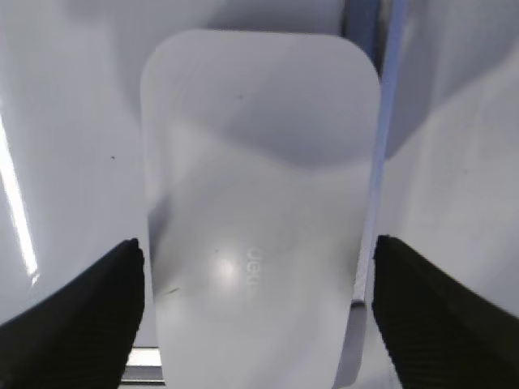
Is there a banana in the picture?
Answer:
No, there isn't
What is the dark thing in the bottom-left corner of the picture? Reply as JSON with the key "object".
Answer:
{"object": "gripper finger"}
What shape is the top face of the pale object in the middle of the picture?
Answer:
A rectangle with rounded corners
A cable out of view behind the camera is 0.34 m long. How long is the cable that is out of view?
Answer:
The cable is 0.34 m long.
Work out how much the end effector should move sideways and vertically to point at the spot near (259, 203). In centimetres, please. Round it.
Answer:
Right 0 cm, up 2 cm
